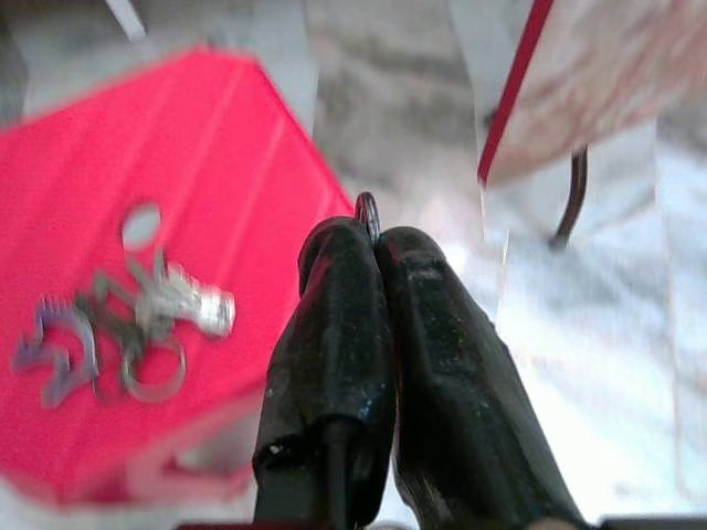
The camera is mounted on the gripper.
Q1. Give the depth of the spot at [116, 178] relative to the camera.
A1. 31.3 cm

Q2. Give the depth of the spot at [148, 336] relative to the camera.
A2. 26.3 cm

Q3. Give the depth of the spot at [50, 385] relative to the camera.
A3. 25.7 cm

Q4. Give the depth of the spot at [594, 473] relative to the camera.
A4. 64.5 cm

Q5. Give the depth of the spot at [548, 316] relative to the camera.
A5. 72.8 cm

